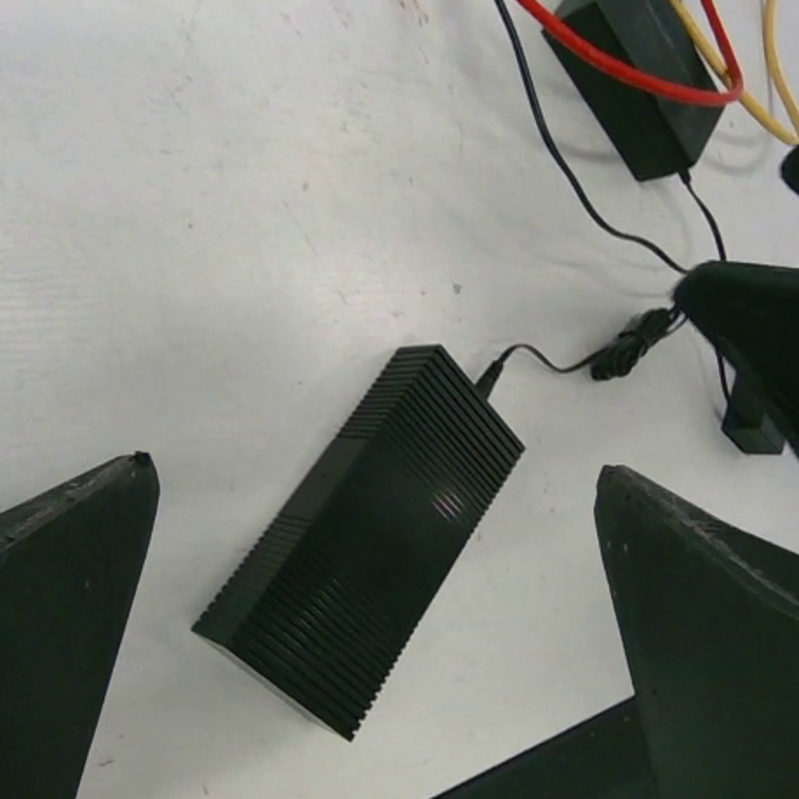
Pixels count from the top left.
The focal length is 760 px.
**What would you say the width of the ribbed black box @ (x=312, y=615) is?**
6.8 cm

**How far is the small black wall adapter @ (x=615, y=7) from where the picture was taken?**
36.5 cm

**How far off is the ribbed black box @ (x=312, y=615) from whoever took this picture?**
26.3 cm

